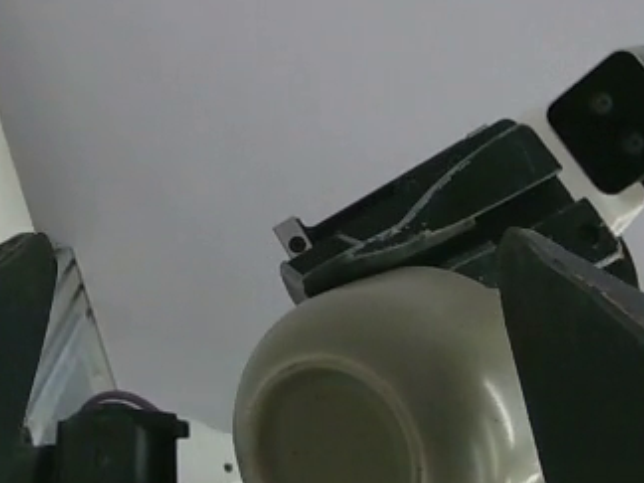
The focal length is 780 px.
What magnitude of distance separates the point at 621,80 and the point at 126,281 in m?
0.632

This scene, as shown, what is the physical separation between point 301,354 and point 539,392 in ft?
0.153

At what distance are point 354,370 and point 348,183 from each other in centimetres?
62.6

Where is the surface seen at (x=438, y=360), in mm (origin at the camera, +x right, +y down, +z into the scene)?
(22, 22, 153)

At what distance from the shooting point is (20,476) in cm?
50.3

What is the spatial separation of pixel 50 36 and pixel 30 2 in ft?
0.117

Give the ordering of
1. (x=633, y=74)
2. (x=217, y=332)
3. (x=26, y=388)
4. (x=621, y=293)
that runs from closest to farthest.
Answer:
1. (x=621, y=293)
2. (x=26, y=388)
3. (x=633, y=74)
4. (x=217, y=332)

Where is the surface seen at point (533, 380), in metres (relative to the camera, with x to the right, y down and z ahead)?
(0.035, 0.023, 0.135)

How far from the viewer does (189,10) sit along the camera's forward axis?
2.281 feet

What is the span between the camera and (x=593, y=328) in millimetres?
108

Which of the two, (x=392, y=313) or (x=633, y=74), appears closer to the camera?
(x=392, y=313)

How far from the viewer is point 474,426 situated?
0.150 meters

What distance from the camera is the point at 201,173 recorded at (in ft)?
2.514

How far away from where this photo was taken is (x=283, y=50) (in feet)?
2.341

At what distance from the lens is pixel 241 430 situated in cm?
16.5

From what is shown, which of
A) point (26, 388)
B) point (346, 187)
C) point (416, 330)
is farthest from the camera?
point (346, 187)

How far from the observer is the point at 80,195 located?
776 mm

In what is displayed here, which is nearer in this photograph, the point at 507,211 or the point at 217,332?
the point at 507,211

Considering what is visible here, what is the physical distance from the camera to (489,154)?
0.866 feet

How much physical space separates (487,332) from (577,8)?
0.612m

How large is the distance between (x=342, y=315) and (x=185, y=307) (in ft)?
2.267

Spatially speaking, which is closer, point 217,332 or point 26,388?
point 26,388

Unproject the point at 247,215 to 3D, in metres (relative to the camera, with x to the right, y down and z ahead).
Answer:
(-0.076, -0.027, 0.787)
